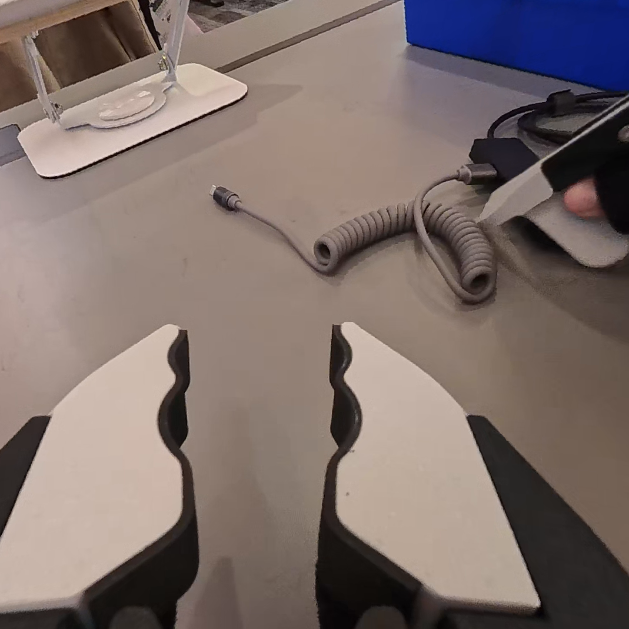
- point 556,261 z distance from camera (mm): 265
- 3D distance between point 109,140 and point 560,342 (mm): 430
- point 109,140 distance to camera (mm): 462
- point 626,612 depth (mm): 61
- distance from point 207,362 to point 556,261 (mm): 189
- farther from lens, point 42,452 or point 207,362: point 207,362
